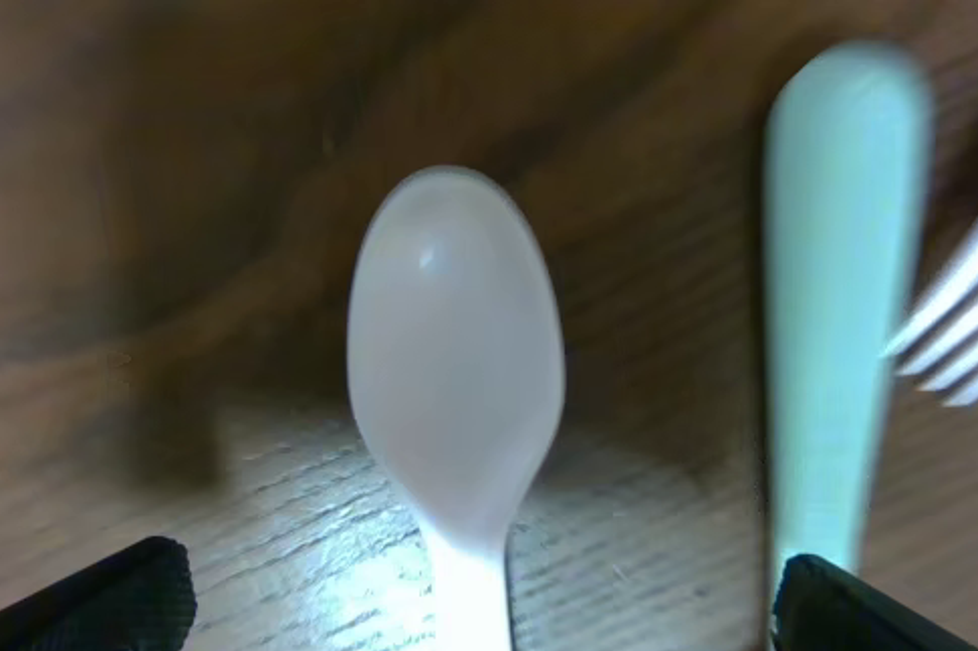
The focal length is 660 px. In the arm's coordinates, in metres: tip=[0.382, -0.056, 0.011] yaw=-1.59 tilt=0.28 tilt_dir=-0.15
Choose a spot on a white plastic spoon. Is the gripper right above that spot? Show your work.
White plastic spoon: at (454, 353)
Going straight down, the gripper lands at: (473, 545)
Offset right in the picture ~ -0.003 m
Offset up in the picture ~ 0.034 m
Picture right, in the arm's axes = (cos(yaw), sin(yaw)) = (cos(-1.59), sin(-1.59)) = (-0.019, -1.000)
Picture up, in the arm's axes = (-sin(yaw), cos(yaw)) = (1.000, -0.019)
Move = offset right * picture right + offset up * picture up = -0.003 * (-0.019, -1.000) + 0.034 * (1.000, -0.019) = (0.034, 0.002) m
Goal = tip + move = (0.382, -0.056) + (0.034, 0.002) = (0.416, -0.054) m
Distance to move = sqrt(0.034**2 + 0.002**2) = 0.034 m
Lined up (within 0.02 m)? 0.034 >= 0.02, so no
